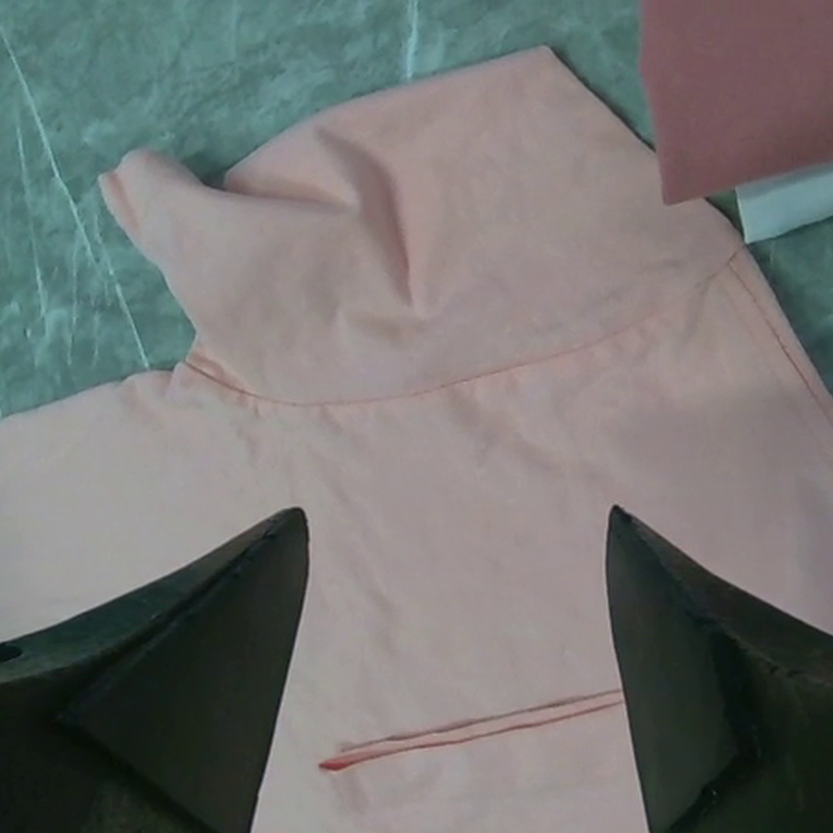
**Question:** Determine if the end effector, advanced 270 mm along its pointing direction, would still be short of the cloth at x=470, y=345.
**Answer:** no

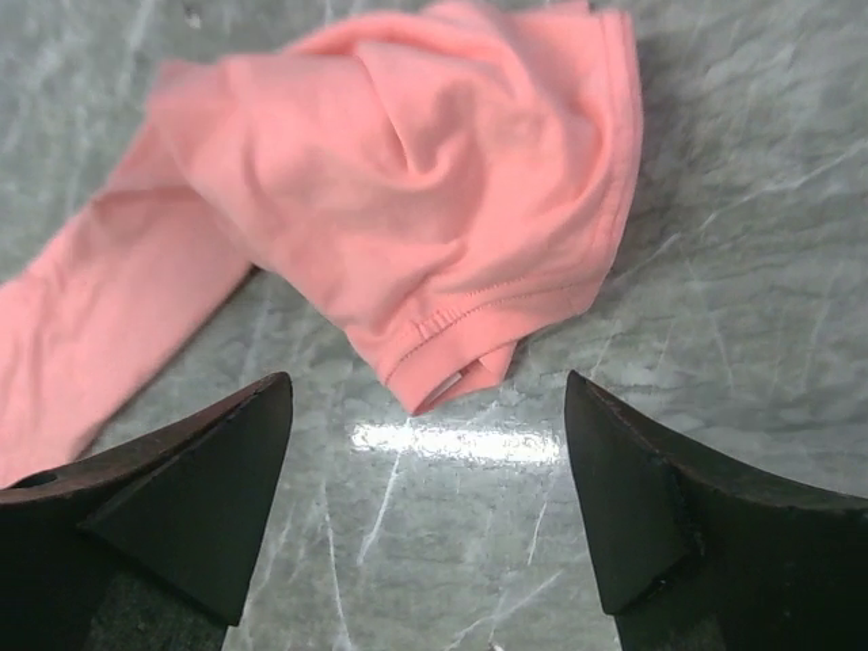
**Question:** Determine if the end effector, advanced 200 mm along its pointing direction, would still be short of the cloth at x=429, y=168.
**Answer:** no

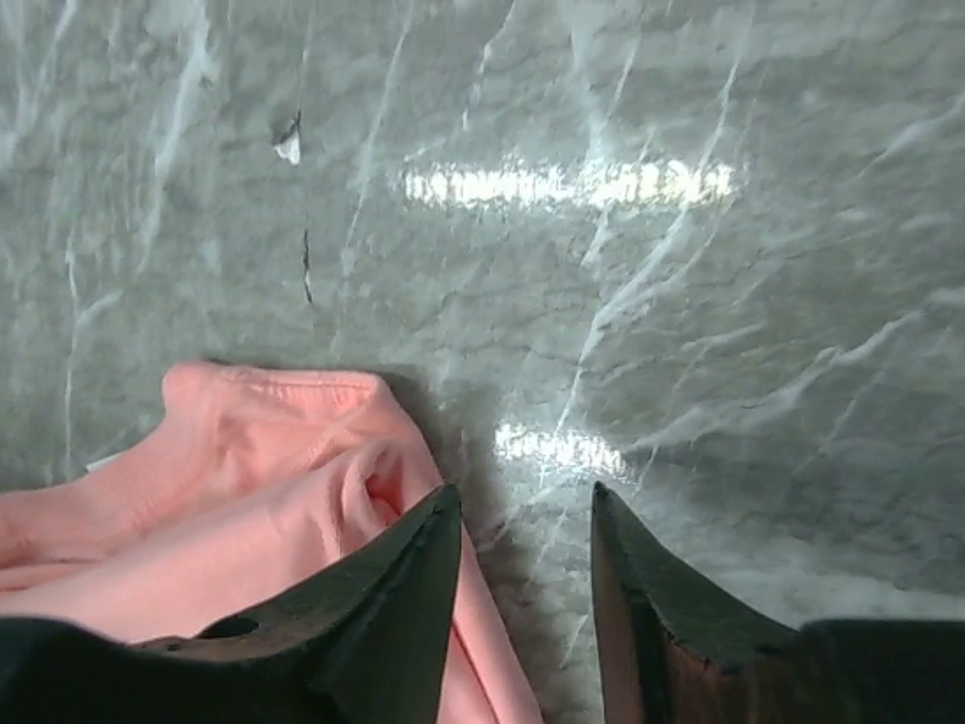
**Question:** Determine if the end effector, advanced 50 mm along its pointing direction, would still be short of the cloth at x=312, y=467.
**Answer:** no

